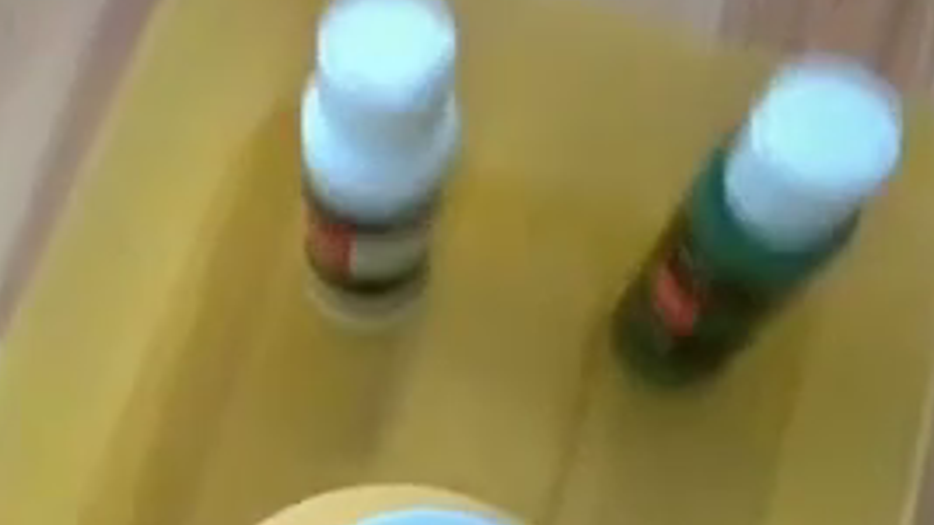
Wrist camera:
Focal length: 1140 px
open gripper how much for the white cap at (816, 141)? No need to be exact.
Answer: 0.03 m
Of the yellow tray and the white cap at (816, 141), which one is farther from the camera?
Answer: the yellow tray
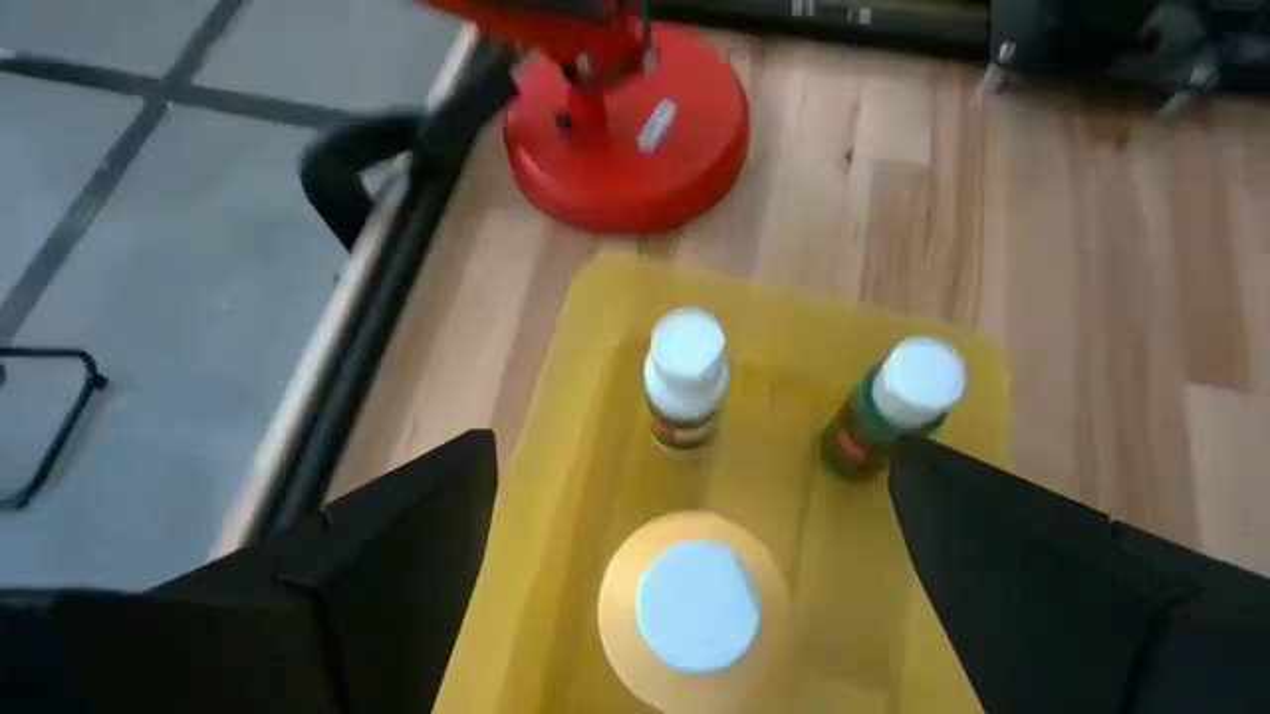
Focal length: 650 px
Of the translucent yellow tray and the round white cap at (699, 605), which one is farther from the camera?
Answer: the translucent yellow tray
